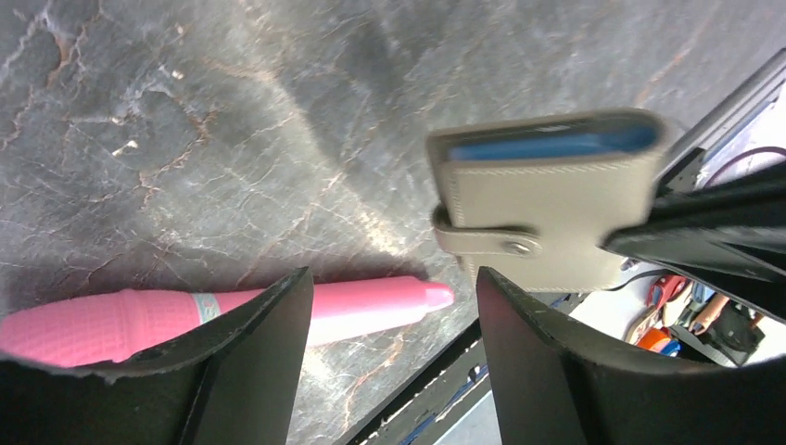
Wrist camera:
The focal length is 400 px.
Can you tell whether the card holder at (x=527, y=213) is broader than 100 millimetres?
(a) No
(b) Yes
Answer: a
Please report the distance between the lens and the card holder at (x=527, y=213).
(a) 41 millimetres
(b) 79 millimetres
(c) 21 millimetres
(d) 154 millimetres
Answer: d
